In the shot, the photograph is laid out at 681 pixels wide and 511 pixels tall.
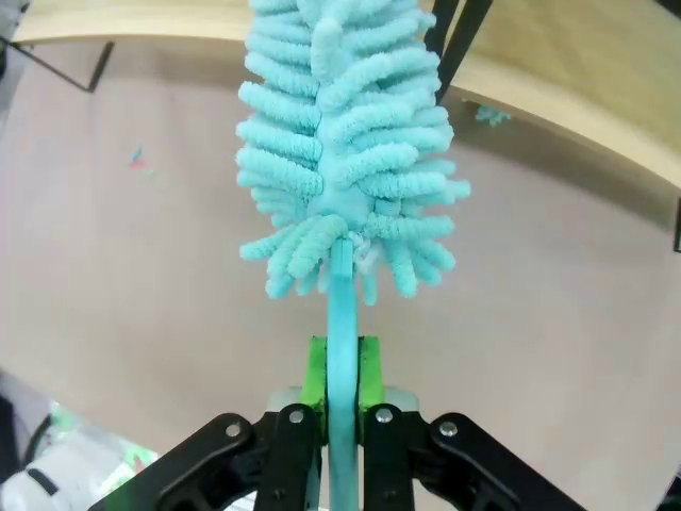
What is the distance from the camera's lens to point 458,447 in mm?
90

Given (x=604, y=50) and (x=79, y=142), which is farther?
(x=79, y=142)

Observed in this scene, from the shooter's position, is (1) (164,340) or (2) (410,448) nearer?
(2) (410,448)

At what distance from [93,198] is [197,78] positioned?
0.20 m

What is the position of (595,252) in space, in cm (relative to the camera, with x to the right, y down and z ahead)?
(29.7, -1.2, 38.3)

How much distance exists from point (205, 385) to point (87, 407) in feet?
0.65

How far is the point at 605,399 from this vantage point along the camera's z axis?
0.39 metres

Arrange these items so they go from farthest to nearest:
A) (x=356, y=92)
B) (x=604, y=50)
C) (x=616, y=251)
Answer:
(x=616, y=251), (x=604, y=50), (x=356, y=92)

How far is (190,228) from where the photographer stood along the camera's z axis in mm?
403

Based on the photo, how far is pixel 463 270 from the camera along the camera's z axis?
0.39 meters

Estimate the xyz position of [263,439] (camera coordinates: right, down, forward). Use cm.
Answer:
(-2.2, 5.0, 10.0)

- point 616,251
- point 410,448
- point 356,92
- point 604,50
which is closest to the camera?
point 410,448

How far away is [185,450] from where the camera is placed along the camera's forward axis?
92 millimetres

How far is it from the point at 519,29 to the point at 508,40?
0.056ft

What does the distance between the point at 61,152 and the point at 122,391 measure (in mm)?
327

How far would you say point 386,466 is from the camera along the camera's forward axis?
0.280ft

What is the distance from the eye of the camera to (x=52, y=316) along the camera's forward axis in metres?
0.42

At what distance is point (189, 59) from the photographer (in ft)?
1.29

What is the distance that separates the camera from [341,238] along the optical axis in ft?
0.41

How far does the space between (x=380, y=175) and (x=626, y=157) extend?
0.23 m

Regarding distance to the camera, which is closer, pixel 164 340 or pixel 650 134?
pixel 650 134

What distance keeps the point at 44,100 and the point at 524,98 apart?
599mm

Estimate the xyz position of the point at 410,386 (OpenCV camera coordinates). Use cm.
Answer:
(7.5, 13.5, 40.0)
